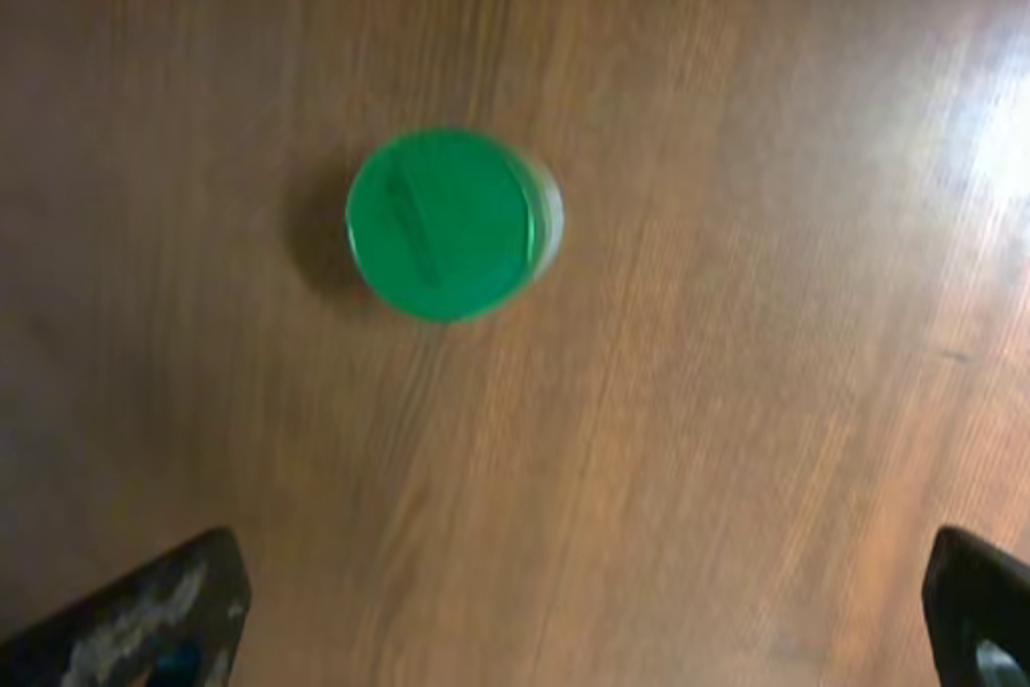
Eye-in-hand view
Q1. Determine the physical width of the green-lidded jar. A rough figure will do.
A1. About 3 inches.

Q2. What is the depth value of the green-lidded jar? A rough figure will do.
A2. About 9 inches.

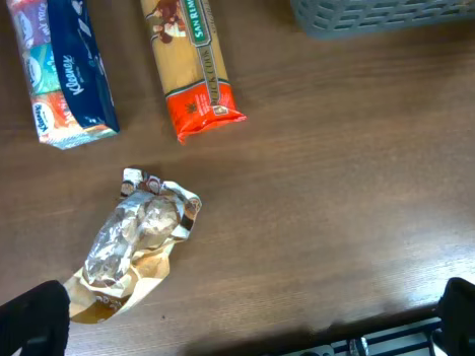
Q3. Determine the physical width of the wrapper located at x=148, y=223. A rough figure will do.
A3. About 4 inches.

Q4. What is the depth value of the wrapper located at x=148, y=223? A rough figure will do.
A4. About 14 inches.

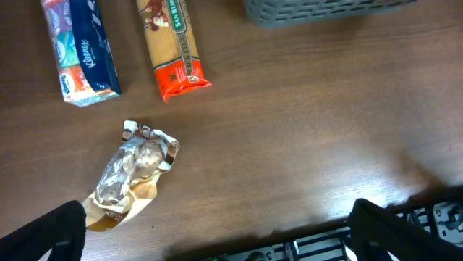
Q5. What is the depth value of the packet located at x=89, y=83? A rough figure will do.
A5. About 14 inches.

